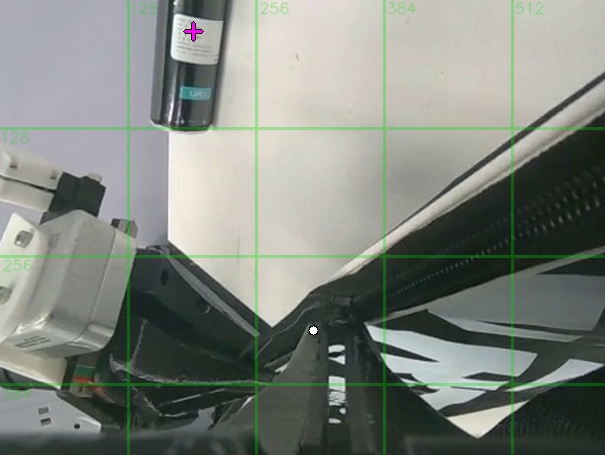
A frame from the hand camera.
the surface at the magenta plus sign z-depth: 22.1 inches
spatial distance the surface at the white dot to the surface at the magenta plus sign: 19.4 inches
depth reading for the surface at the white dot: 5.3 inches
